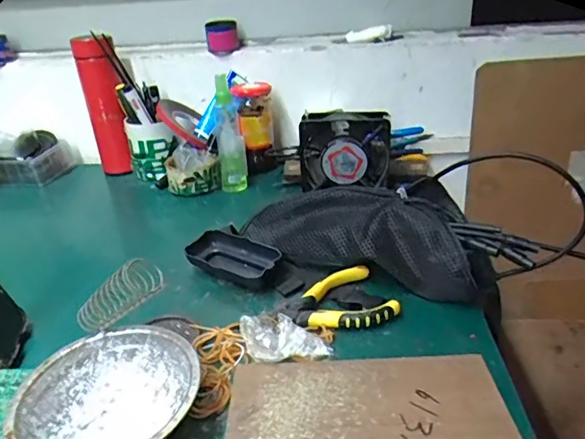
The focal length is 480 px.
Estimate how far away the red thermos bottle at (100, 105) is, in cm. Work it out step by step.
Edge pixels: (88, 35), (124, 174)
Real size ~ 22.8 cm
Size in pixels = sqrt((124 - 88)**2 + (174 - 35)**2) = 144 px
Depth = focal length * real size / size in pixels = 480 * 22.8 / 144 = 76.0 cm
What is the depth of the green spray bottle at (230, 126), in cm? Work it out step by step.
Edge pixels: (223, 74), (236, 192)
Real size ~ 18.0 cm
Size in pixels = sqrt((236 - 223)**2 + (192 - 74)**2) = 119 px
Depth = focal length * real size / size in pixels = 480 * 18.0 / 119 = 72.6 cm
